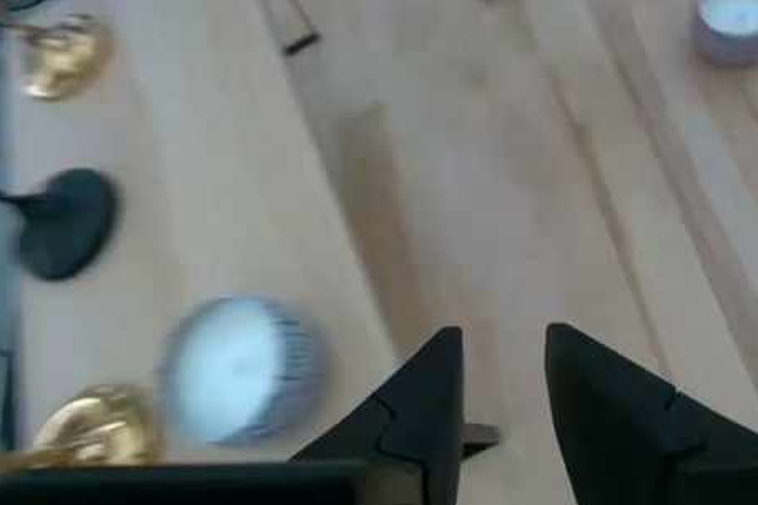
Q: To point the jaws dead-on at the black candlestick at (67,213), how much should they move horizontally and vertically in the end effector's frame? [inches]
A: Left by 9 in / down by 1 in.
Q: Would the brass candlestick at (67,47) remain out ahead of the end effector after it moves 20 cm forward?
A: Yep.
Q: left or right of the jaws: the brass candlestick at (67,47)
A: Left.
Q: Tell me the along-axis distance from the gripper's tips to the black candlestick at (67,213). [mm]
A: 183 mm.
